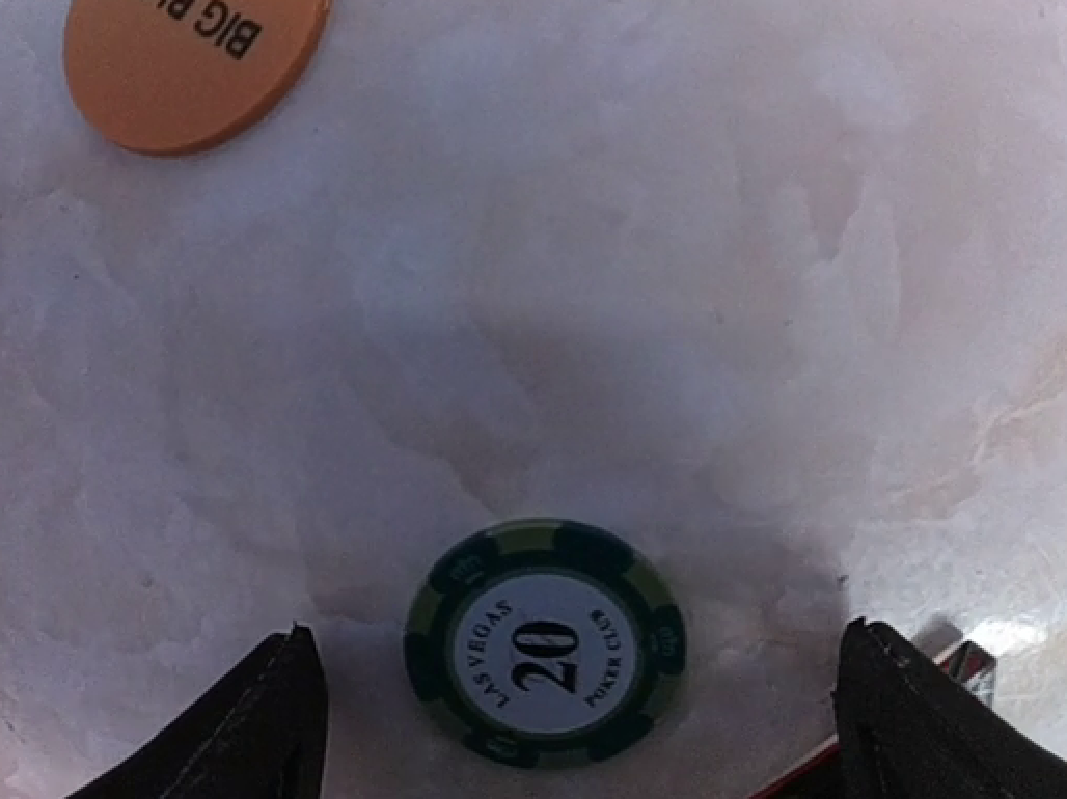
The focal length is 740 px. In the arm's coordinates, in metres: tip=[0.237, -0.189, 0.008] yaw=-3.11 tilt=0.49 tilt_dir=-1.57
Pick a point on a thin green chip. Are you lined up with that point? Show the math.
Thin green chip: at (546, 636)
Going straight down, the gripper lands at: (577, 670)
Offset right in the picture ≈ -0.004 m
Offset up in the picture ≈ 0.006 m
Picture right, in the arm's axes = (cos(yaw), sin(yaw)) = (cos(-3.11), sin(-3.11)) = (-1.000, -0.032)
Picture up, in the arm's axes = (-sin(yaw), cos(yaw)) = (0.032, -1.000)
Move = offset right × picture right + offset up × picture up = -0.004 × (-1.000, -0.032) + 0.006 × (0.032, -1.000) = (0.004, -0.006) m
New position = tip + move = (0.237, -0.189) + (0.004, -0.006) = (0.241, -0.195) m
Distance to move = √(0.004² + (-0.006)²) = 0.007 m
Lined up (within 0.02 m)? 0.007 < 0.02, so yes
